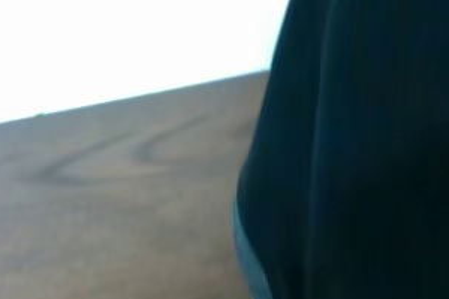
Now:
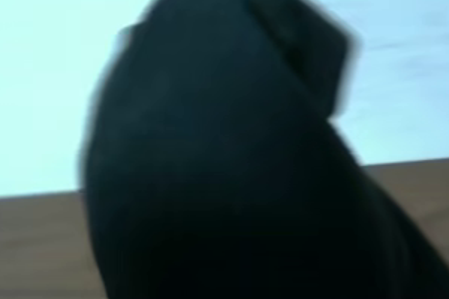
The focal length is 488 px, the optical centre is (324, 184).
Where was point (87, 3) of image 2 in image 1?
out of view
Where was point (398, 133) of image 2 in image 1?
[126, 65]
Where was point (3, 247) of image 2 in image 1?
out of view
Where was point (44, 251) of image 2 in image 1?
out of view
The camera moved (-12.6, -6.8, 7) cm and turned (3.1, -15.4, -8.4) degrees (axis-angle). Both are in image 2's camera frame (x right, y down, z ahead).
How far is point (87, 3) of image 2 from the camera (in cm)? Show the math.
Match in image 1: out of view, so can't triangulate
Depth by eye ≈ 40.0 cm
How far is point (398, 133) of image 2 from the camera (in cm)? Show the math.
Match in image 1: (126, 65)
Lens distortion: small
Corrected for the turn = (126, 65) rotated by (-3.1, 15.4, 8.4) degrees = (284, 83)
Parallax in x = 284 − 398 = -114 px
Pixels from centre = 284 − 324 = -40 px
Depth = (focal length × move right − pixels from centre × move ahead) / parallax = (488 × (-12.6) − (-40) × 7) / (-114) = (-6148.8 − (-280)) / (-114) = -5868.8 / (-114) = 51.5 cm
